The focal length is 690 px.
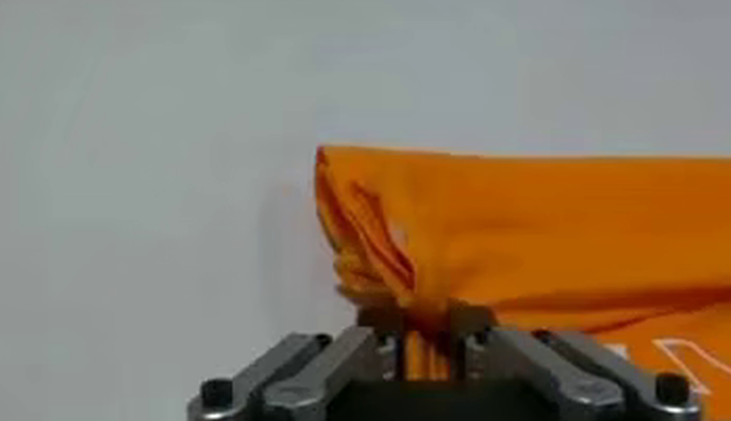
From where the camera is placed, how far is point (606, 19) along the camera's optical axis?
427mm

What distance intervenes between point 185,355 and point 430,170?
0.384 ft

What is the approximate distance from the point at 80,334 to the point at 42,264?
3.6cm

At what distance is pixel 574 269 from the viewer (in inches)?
10.25

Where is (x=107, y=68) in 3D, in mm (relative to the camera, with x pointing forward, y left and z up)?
(342, 128, 71)

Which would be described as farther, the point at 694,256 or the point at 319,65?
the point at 319,65

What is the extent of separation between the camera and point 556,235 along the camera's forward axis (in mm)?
264

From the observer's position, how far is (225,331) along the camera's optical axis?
8.84 inches

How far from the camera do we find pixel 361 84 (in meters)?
0.34

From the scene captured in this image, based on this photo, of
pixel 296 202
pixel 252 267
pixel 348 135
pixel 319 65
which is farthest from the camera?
pixel 319 65

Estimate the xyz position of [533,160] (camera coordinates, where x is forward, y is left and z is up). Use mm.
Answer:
(291, -72, 22)

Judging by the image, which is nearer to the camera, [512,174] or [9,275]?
[9,275]

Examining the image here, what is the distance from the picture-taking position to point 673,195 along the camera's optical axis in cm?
28.0

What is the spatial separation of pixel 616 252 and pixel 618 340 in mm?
32

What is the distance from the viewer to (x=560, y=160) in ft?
0.96

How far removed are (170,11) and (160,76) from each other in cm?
7.5

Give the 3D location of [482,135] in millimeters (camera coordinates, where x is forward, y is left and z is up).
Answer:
(318, -55, 35)

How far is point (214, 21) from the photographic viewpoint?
1.271 feet

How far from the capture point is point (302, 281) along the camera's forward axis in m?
0.25

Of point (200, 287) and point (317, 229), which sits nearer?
point (200, 287)

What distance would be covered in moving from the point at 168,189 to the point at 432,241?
0.349 feet

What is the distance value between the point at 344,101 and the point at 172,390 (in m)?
0.17

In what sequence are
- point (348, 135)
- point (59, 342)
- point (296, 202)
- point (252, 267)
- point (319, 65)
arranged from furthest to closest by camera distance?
point (319, 65) > point (348, 135) > point (296, 202) > point (252, 267) > point (59, 342)
